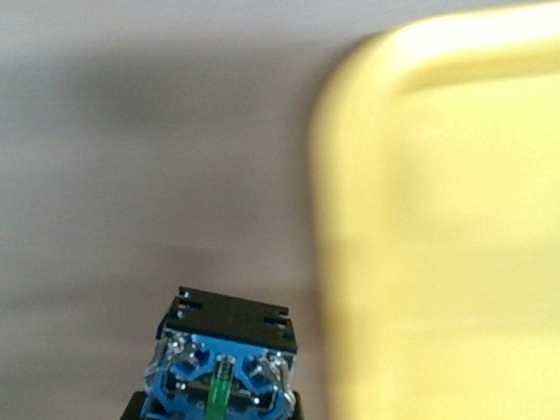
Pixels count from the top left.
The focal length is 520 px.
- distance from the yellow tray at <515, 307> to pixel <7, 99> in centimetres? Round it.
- Roughly 22 cm in a straight line.
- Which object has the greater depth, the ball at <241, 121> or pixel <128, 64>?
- The camera can't see the ball from here.
